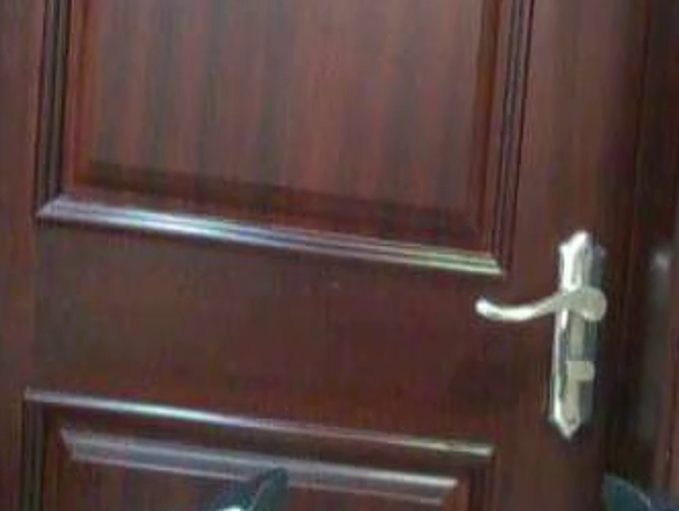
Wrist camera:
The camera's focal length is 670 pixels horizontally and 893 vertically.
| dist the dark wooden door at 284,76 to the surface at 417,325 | 21.4 cm. |
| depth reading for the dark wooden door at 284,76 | 63.6 cm. |
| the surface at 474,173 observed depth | 62.4 cm. |
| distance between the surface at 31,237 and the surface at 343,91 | 30.6 cm. |
